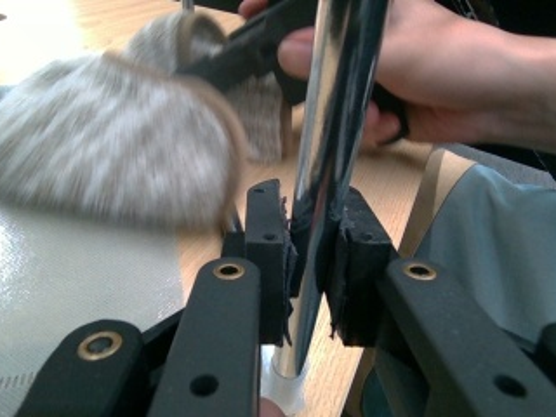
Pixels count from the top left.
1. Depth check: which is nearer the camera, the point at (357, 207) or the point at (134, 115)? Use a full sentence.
Of the point at (357, 207) and the point at (134, 115), the shallower in depth is the point at (357, 207).
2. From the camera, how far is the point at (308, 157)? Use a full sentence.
From the lens, the point at (308, 157) is about 77 millimeters away.
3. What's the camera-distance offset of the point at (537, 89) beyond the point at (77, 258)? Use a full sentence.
Along the optical axis, the point at (537, 89) is offset behind the point at (77, 258) by 29 millimeters.
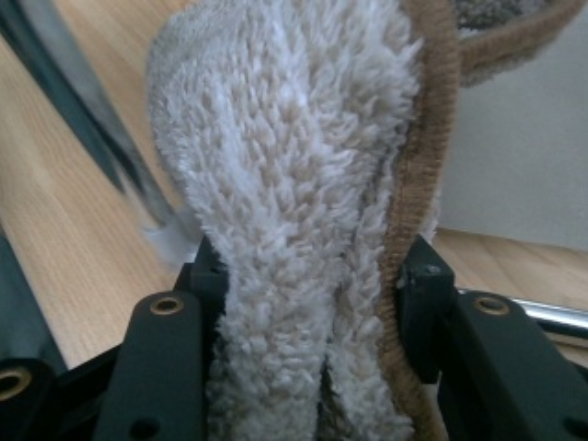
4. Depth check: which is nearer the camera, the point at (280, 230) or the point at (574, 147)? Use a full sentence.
Of the point at (280, 230) and the point at (574, 147), the shallower in depth is the point at (280, 230).
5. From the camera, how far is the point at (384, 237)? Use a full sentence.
From the lens, the point at (384, 237) is about 74 millimeters away.
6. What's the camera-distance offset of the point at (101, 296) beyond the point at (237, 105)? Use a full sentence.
Along the optical axis, the point at (101, 296) is offset behind the point at (237, 105) by 57 millimeters.
